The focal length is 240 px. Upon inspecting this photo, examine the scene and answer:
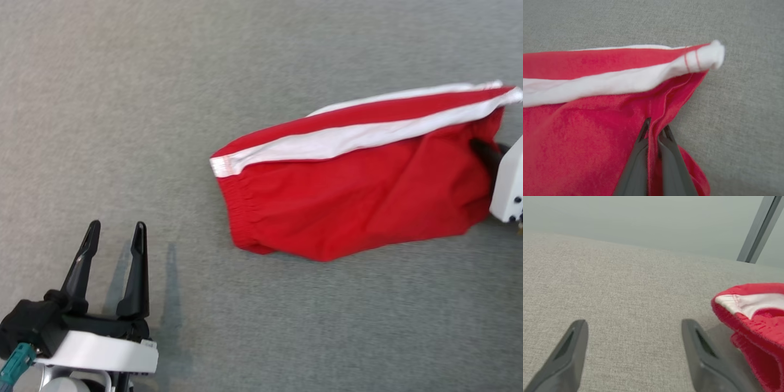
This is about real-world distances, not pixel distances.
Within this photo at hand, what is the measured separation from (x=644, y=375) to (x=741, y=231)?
0.604 metres

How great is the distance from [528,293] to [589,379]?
4.90 inches

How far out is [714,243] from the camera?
2.273 feet

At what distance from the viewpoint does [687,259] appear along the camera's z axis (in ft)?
1.249

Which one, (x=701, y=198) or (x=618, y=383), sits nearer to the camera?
(x=618, y=383)

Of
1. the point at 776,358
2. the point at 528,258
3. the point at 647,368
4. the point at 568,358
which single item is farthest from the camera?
the point at 528,258

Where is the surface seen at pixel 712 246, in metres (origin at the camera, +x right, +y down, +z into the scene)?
(0.169, -0.136, 0.699)

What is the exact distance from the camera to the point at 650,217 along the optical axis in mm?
648

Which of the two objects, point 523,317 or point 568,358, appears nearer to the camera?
point 568,358

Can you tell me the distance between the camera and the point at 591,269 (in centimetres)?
29.9

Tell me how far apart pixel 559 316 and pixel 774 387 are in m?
0.182

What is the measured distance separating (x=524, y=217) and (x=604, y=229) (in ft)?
0.737

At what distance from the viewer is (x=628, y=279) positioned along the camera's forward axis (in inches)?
11.40

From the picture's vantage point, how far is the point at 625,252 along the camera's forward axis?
371 mm

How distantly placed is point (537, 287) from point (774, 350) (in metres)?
0.225

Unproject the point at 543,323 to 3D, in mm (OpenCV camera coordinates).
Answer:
(-97, 26, 204)

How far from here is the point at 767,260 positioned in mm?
732

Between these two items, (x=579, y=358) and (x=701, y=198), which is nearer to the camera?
(x=579, y=358)

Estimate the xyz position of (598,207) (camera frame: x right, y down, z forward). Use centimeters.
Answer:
(-14.9, -23.2, 62.8)

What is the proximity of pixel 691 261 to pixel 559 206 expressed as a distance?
1.447 ft

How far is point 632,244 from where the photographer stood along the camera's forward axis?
68.5 centimetres

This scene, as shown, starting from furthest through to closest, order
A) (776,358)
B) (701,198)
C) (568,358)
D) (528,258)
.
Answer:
(701,198) > (528,258) > (776,358) > (568,358)

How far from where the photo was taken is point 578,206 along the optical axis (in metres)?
0.625
